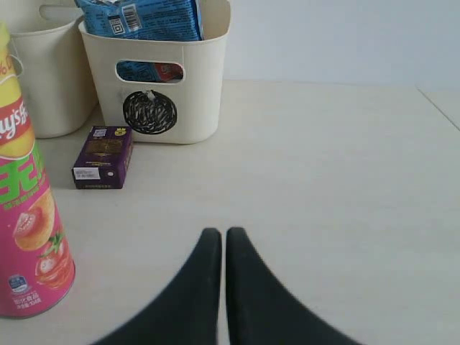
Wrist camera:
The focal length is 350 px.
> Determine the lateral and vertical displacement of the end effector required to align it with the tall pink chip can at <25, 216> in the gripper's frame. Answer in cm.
The in-plane displacement from the gripper axis to the tall pink chip can at <25, 216> amounts to 12.7 cm to the left and 4.3 cm down.
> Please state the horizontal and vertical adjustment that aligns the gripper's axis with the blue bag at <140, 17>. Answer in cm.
To line the gripper up with the blue bag at <140, 17> in its own frame, it should move 9.9 cm to the left and 8.0 cm up.
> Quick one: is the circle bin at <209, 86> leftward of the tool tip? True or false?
true
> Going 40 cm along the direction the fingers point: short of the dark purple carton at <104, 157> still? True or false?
false
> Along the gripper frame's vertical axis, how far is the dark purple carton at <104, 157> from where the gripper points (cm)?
The TCP, moving up or down in gripper coordinates to center on the dark purple carton at <104, 157>, needs to go 6.7 cm down.
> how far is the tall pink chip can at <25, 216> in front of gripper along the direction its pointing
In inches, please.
The tall pink chip can at <25, 216> is 3.9 in ahead.
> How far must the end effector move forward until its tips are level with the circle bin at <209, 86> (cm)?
Looks like 33.5 cm.
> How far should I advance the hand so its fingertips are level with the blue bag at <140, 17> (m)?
The blue bag at <140, 17> is 0.348 m ahead.
